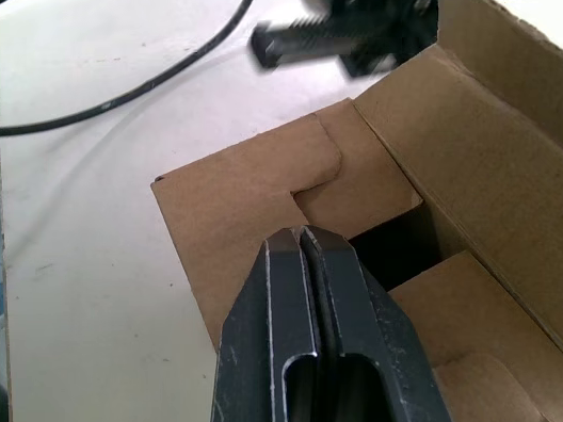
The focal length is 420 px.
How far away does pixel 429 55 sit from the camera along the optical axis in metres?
0.115

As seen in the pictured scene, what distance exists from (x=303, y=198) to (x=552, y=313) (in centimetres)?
6.4

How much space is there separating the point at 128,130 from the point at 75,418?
0.128m

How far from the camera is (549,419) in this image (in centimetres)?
8.0

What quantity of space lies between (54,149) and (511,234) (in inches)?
7.94

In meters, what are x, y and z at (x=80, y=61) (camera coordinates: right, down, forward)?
(-0.115, -0.085, 0.238)

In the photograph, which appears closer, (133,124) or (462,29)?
(462,29)

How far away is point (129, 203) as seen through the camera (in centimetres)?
18.1

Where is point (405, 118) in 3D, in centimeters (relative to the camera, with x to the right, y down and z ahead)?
(3.5, -2.5, 11.8)

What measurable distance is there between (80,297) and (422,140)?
137 mm

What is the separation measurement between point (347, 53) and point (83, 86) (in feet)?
0.501

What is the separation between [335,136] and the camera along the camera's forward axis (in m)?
0.125

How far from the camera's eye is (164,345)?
14.4 centimetres

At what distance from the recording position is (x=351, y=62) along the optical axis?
0.504ft

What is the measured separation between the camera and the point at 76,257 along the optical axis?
171mm

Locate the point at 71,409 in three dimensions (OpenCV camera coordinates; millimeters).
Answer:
(-72, 69, 140)

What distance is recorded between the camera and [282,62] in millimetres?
133

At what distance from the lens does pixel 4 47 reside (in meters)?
0.256

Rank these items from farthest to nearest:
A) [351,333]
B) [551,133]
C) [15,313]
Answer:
[15,313] > [551,133] > [351,333]

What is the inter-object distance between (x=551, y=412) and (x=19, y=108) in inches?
10.34

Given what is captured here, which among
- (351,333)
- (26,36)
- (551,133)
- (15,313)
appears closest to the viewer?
(351,333)

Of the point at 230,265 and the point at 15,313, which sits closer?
the point at 230,265
